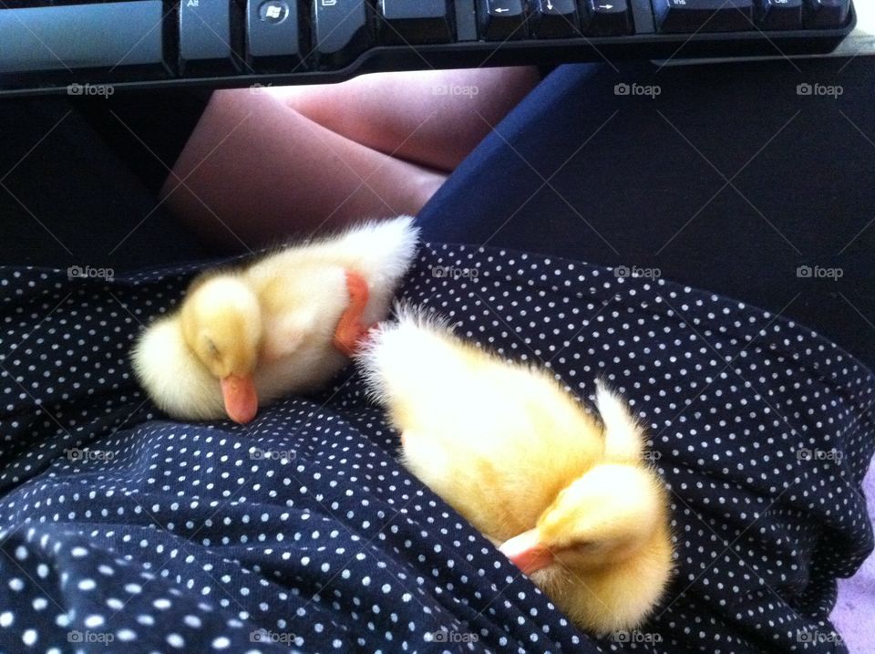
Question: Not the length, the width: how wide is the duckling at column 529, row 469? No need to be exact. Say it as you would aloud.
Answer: six centimetres

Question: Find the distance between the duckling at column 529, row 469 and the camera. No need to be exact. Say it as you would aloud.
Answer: thirty-two centimetres

